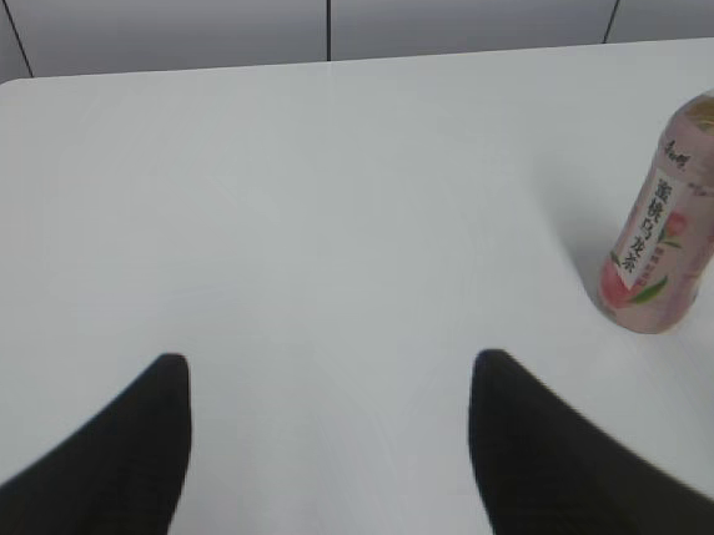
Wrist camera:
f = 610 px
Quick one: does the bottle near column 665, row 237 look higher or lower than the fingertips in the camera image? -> The bottle near column 665, row 237 is higher in the camera image.
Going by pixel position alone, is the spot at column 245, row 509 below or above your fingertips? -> The spot at column 245, row 509 appears below the fingertips in the image.
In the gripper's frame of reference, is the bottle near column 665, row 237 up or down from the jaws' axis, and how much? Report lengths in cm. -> Go 6.4 centimetres down.
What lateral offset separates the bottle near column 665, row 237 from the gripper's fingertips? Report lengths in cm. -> About 19.7 centimetres to the right, I think.
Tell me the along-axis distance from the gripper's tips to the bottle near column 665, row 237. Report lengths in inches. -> 9.2 inches.
